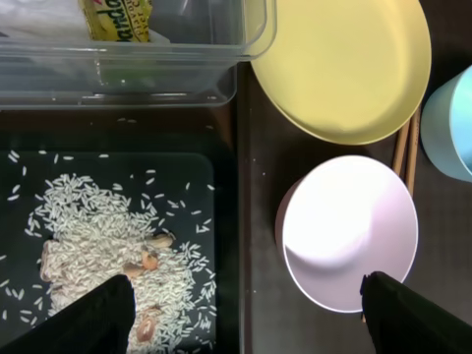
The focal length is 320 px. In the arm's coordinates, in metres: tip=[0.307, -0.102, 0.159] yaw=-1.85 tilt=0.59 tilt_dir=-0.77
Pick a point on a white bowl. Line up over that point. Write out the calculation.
White bowl: pixel (346, 220)
Going straight down, the gripper lands at: (181, 230)
Error right in the picture ≈ 0.147 m
Error up in the picture ≈ 0.006 m
Picture right, in the arm's axes = (cos(yaw), sin(yaw)) = (cos(-1.85), sin(-1.85)) = (-0.276, -0.961)
Picture up, in the arm's axes = (-sin(yaw), cos(yaw)) = (0.961, -0.276)
Move = error right * picture right + error up * picture up = 0.147 * (-0.276, -0.961) + 0.006 * (0.961, -0.276) = (-0.035, -0.143) m
Target = tip + move = (0.307, -0.102) + (-0.035, -0.143) = (0.272, -0.245) m
Distance to move = sqrt((-0.035)^2 + (-0.143)^2) = 0.147 m
Lined up already (within 0.02 m)? 0.147 >= 0.02, so no
